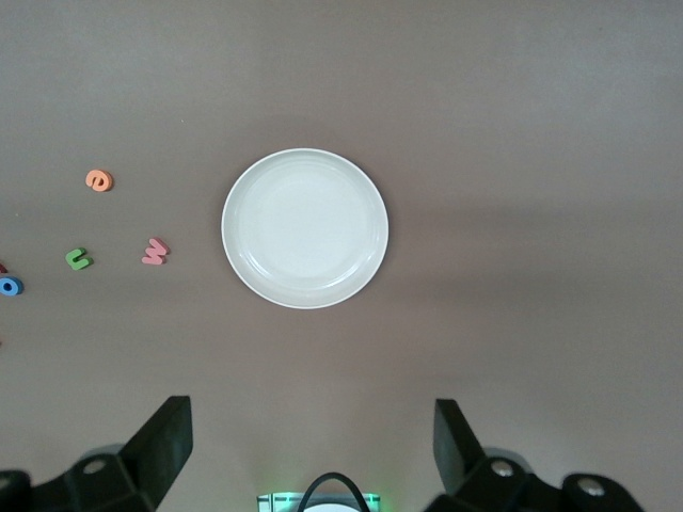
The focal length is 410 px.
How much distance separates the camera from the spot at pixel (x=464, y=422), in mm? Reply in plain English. From the viewpoint of this photo, the spot at pixel (x=464, y=422) is 128 millimeters away.
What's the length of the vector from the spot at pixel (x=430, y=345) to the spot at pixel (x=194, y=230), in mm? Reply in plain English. Going straight from the spot at pixel (x=430, y=345) to the spot at pixel (x=194, y=230) covers 349 millimeters.
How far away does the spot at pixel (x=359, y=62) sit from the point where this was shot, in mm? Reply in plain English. The camera sees the spot at pixel (x=359, y=62) at a depth of 459 millimeters.
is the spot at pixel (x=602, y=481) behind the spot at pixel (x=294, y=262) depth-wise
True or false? false
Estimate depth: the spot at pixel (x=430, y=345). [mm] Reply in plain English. The distance from the camera to the spot at pixel (x=430, y=345) is 575 millimeters.
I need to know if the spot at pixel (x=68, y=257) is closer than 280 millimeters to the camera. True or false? false
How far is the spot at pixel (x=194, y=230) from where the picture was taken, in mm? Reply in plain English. The distance between the lens and the spot at pixel (x=194, y=230) is 515 millimeters.
